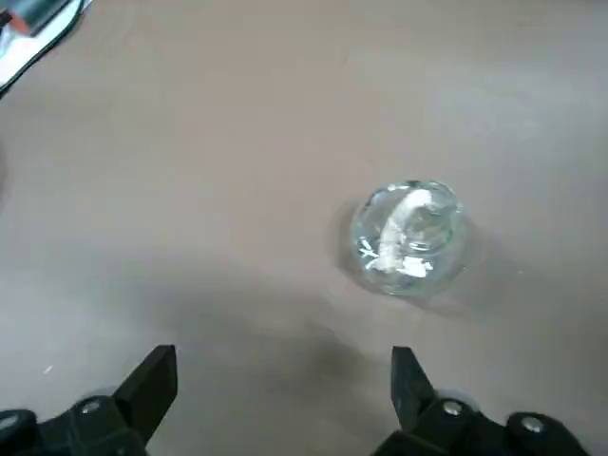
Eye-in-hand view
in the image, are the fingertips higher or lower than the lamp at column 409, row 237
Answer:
In the image, the fingertips appear lower than the lamp at column 409, row 237.
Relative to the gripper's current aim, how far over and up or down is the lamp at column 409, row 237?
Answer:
Move the gripper 67 mm to the right and 40 mm up.
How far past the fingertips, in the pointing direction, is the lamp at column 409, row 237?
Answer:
63 mm from the fingertips.
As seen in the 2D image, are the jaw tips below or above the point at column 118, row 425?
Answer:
The jaw tips appear above the point at column 118, row 425 in the 2D image.
